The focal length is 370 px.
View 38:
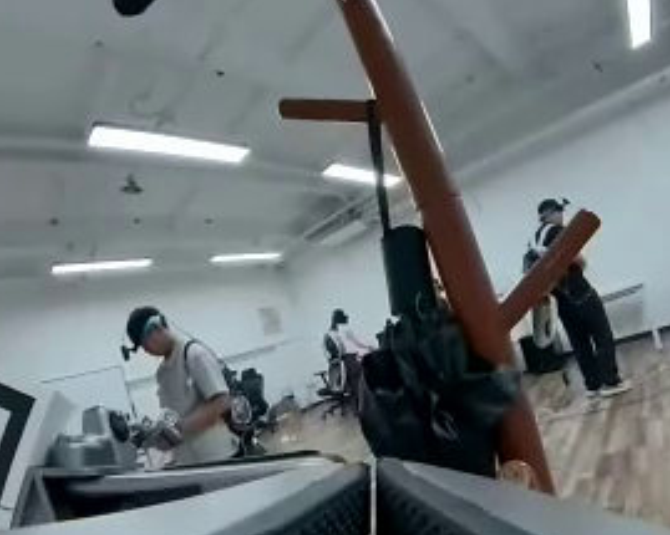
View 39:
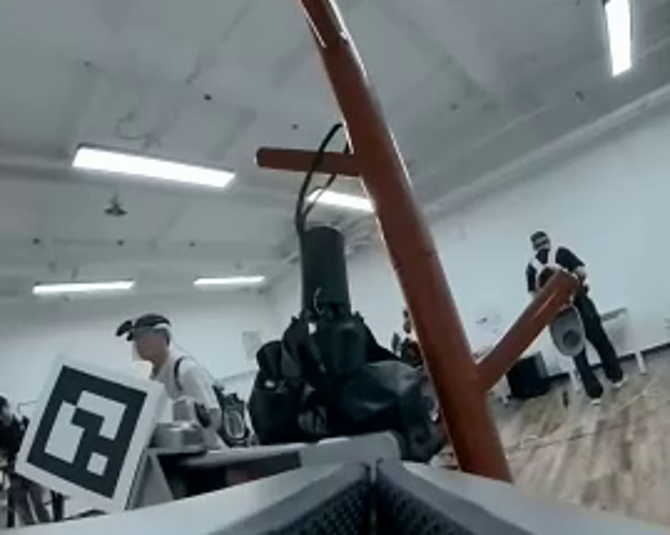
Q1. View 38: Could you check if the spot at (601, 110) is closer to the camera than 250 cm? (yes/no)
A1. no

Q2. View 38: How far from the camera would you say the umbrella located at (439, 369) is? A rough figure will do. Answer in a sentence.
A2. The scene depth at the umbrella located at (439, 369) is 20 cm.

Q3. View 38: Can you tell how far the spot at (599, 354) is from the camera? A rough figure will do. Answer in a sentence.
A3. In camera coordinates, the spot at (599, 354) has a depth of 292 cm.

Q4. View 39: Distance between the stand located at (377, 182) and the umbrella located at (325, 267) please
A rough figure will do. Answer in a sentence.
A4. The stand located at (377, 182) and the umbrella located at (325, 267) are 7 cm apart.

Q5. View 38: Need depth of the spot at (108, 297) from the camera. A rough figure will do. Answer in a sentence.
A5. The distance between the lens and the spot at (108, 297) is 558 cm.

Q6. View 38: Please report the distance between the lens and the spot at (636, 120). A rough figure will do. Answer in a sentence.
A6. From the look of it, the spot at (636, 120) is 356 cm from the camera.

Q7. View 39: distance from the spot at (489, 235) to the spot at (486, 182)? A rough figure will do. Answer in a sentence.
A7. The 3D distance between the spot at (489, 235) and the spot at (486, 182) comes to 75 cm.

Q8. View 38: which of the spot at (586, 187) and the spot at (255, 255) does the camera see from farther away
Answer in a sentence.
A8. Comparing how far the spot at (586, 187) and the spot at (255, 255) are from the camera, the farther is the spot at (255, 255).

